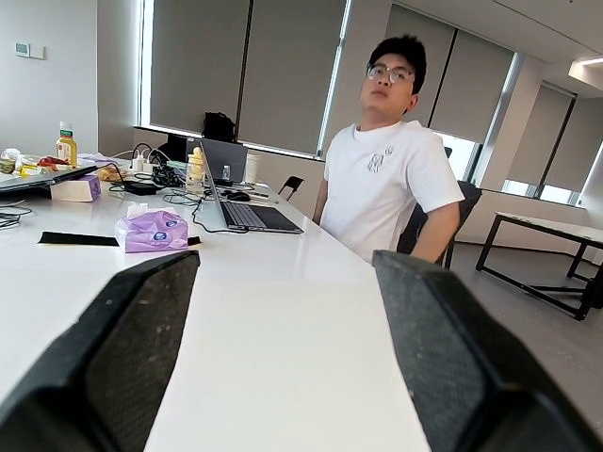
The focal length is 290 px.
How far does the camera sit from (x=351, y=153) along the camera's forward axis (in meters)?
0.948

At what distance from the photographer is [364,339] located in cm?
40.8

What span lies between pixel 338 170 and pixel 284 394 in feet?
2.691

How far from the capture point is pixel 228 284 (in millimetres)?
492

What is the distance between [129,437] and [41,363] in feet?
0.089

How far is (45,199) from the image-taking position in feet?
2.522

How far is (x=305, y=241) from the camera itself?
0.819 meters

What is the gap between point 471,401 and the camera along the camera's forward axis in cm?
5.5

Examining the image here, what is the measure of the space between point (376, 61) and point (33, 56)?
2.171m

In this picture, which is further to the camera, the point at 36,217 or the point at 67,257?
the point at 36,217

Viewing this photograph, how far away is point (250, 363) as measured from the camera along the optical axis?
324 millimetres

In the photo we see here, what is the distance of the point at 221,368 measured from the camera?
1.012 ft

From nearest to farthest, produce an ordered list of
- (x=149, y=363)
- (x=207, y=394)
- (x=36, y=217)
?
(x=149, y=363), (x=207, y=394), (x=36, y=217)

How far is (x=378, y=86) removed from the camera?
0.869 meters

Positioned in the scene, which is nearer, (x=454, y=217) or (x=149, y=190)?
(x=454, y=217)

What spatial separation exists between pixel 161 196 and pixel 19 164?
50.9 centimetres

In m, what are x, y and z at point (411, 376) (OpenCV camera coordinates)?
(0.032, 0.036, 0.077)

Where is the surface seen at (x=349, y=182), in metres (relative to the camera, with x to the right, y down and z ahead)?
(0.189, -0.202, 0.957)

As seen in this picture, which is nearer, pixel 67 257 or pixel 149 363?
pixel 149 363

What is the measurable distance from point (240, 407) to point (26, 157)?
1344 mm

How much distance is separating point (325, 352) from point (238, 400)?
0.430 ft

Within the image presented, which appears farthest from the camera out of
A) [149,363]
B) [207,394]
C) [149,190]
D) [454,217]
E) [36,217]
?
[149,190]

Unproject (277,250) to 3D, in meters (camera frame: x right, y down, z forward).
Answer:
(-0.037, 0.019, 0.699)
